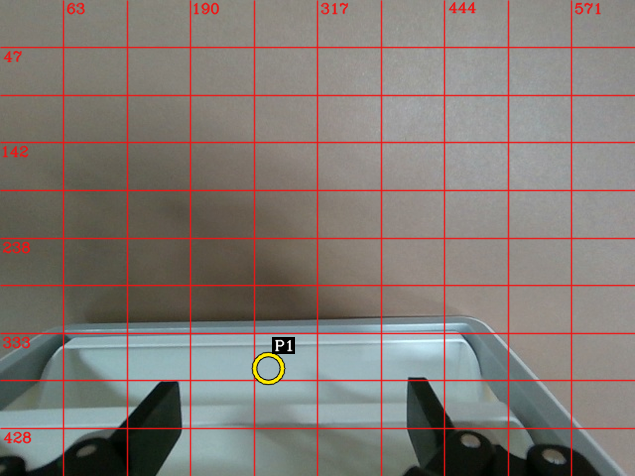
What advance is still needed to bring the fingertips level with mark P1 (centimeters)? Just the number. 7.0
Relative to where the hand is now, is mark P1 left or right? left
